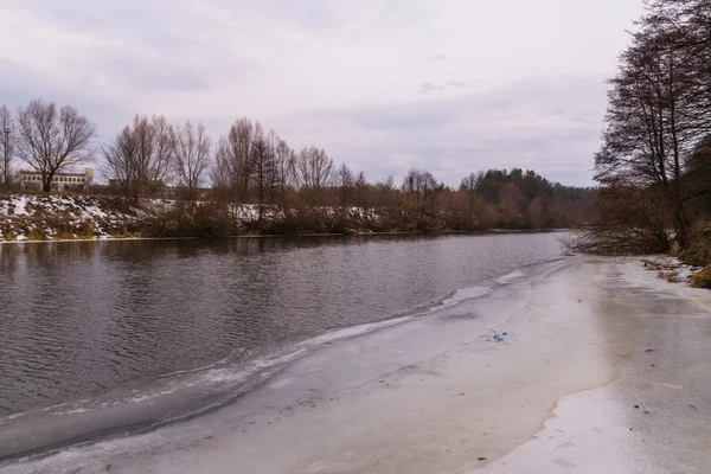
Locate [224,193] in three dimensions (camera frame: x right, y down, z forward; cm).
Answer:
(-1603, -530, 5688)

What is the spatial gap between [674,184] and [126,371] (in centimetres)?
2828

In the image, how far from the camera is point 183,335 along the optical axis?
1056 centimetres

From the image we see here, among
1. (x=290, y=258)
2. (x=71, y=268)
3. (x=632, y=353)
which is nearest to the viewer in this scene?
(x=632, y=353)

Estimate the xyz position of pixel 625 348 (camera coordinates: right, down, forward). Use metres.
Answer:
(4.75, 1.97, 8.19)

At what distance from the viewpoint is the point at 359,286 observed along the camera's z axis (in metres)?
17.9

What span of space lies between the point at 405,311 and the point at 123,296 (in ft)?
30.1

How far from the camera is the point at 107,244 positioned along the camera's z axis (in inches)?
1518

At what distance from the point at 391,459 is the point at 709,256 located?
1848 cm

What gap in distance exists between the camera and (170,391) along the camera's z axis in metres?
7.27

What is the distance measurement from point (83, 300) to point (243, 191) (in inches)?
1948

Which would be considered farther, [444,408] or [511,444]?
[444,408]

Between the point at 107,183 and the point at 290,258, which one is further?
the point at 107,183

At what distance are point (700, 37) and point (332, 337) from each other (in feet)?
47.5

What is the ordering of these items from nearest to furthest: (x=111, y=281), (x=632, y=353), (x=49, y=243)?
(x=632, y=353), (x=111, y=281), (x=49, y=243)

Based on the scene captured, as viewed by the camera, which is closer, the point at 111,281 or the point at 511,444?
the point at 511,444

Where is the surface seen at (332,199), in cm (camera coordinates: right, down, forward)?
(-367, -592, 7369)

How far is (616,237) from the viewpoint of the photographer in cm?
2955

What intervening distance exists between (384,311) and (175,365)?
647 centimetres

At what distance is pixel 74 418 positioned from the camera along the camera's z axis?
629 centimetres

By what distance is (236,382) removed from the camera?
7.62 meters

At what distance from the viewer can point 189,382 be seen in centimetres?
770

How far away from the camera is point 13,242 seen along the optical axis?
3906 cm
